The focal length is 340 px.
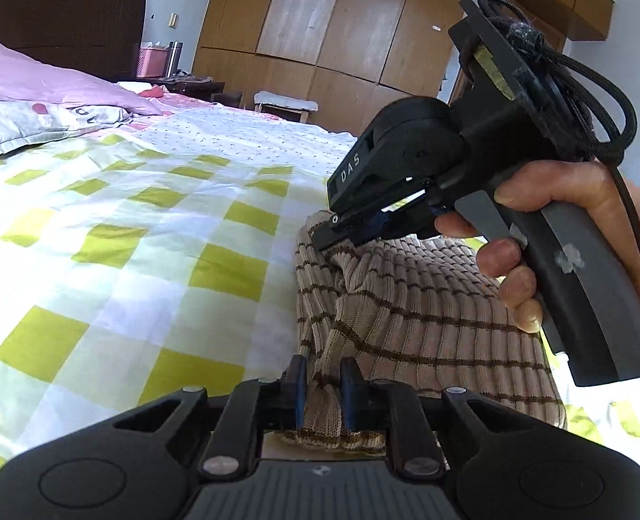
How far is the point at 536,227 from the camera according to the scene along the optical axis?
0.424ft

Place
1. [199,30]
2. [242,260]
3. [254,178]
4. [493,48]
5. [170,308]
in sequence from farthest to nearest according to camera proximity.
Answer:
[199,30] → [254,178] → [242,260] → [170,308] → [493,48]

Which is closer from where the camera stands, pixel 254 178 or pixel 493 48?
pixel 493 48

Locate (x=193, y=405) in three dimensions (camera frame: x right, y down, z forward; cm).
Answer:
(-3.3, 3.8, 8.0)

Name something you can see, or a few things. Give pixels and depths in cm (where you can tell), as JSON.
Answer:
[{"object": "yellow-checked bedsheet", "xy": [135, 260], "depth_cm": 24.9}, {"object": "striped knit garment", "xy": [419, 315]}, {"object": "pink pillow", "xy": [38, 76]}]

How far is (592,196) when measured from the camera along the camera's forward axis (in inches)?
4.17

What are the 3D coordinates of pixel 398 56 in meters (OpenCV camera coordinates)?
(0.525, -1.384, 1.987)

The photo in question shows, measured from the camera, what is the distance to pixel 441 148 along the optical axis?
0.15 m

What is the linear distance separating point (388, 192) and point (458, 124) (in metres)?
0.06

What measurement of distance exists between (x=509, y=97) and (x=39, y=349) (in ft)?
0.95

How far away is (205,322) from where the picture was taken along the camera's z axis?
0.23 m

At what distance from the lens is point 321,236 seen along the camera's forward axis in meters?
0.24

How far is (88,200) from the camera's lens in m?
0.31

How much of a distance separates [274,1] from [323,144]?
169.5cm

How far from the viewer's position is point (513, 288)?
0.14m

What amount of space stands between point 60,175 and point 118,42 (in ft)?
3.56

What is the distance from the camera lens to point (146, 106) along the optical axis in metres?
0.80

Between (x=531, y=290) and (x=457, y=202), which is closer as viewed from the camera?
(x=531, y=290)
